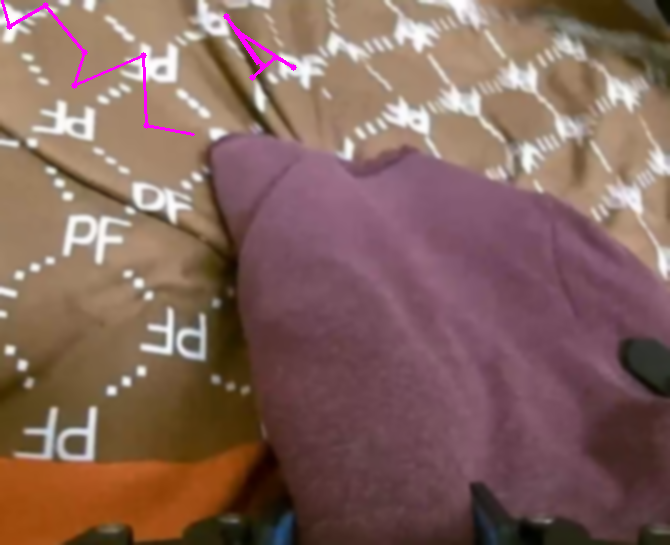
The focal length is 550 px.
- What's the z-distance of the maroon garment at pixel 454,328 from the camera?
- 19.2 centimetres
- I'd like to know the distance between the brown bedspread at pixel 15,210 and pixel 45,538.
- 15.2 centimetres
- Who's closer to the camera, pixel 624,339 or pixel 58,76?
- Pixel 624,339
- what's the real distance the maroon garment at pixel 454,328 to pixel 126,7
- 28.7 centimetres
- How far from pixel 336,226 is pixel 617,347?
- 13.0 centimetres
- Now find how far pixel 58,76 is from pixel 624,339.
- 31.9 centimetres
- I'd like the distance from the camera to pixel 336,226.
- 22.1 centimetres
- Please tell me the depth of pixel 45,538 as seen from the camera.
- 16.2 centimetres
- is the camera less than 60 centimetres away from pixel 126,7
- Yep
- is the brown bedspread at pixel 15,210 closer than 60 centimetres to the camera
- Yep
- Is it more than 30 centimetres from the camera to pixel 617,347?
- Nope
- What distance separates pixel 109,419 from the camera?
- 20.6 centimetres
